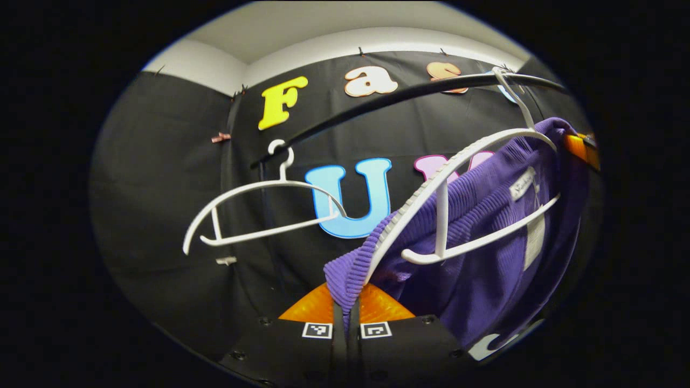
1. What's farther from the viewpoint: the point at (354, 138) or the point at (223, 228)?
the point at (223, 228)
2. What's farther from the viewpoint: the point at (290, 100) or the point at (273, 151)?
the point at (290, 100)
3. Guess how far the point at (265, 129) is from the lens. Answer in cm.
72.3 cm
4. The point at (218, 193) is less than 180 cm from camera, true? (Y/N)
Y
